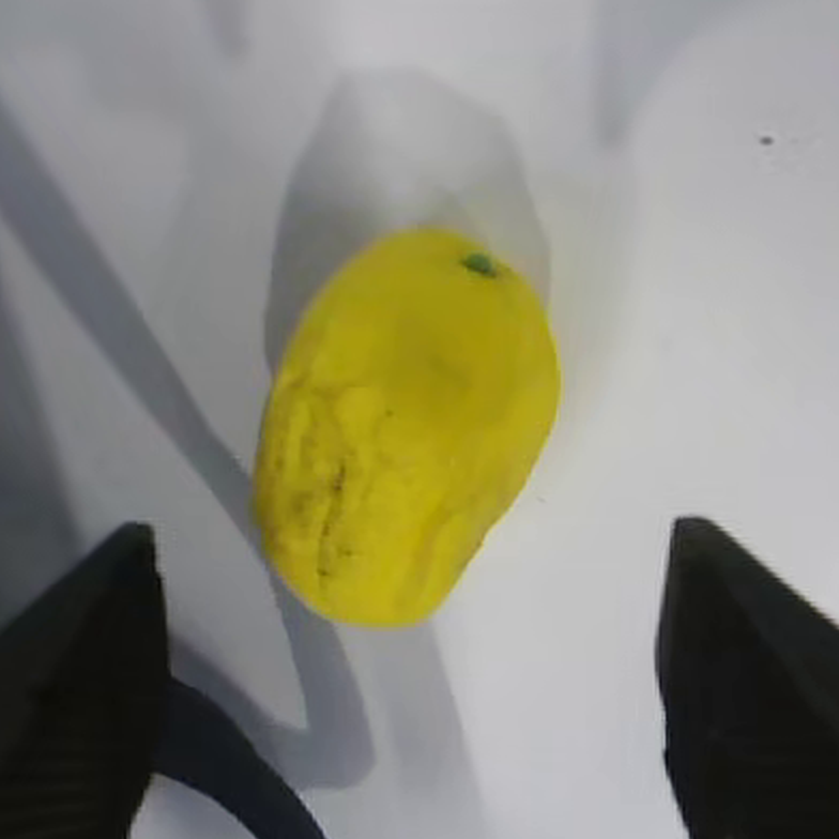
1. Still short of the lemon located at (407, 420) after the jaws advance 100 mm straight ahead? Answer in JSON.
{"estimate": false}
